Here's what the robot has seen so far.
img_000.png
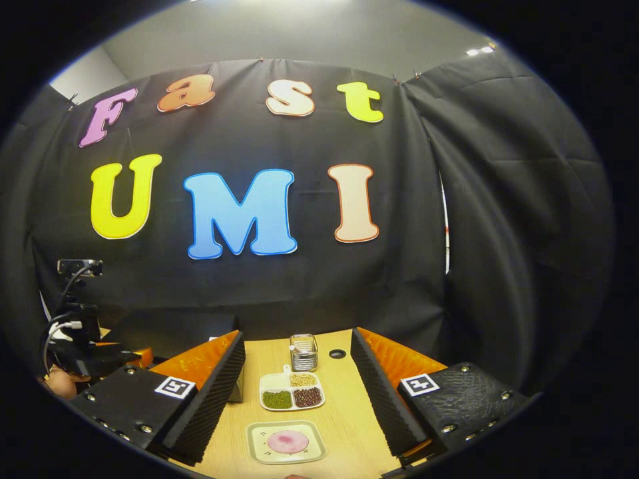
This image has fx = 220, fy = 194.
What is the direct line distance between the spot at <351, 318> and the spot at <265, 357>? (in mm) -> roughly 352 millimetres
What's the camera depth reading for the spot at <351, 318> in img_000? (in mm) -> roughly 745 millimetres
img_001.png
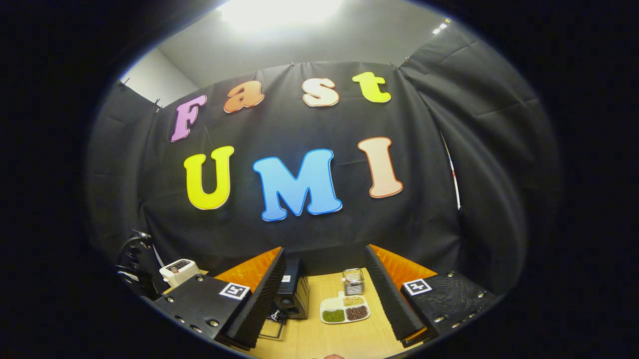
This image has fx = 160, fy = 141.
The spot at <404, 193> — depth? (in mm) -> roughly 658 millimetres
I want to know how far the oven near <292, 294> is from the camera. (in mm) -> roughly 320 millimetres
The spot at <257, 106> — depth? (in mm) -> roughly 657 millimetres
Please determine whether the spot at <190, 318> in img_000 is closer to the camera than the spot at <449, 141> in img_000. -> yes
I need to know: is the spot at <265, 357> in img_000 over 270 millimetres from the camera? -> yes
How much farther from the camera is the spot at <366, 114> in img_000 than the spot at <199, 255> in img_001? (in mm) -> 152 millimetres
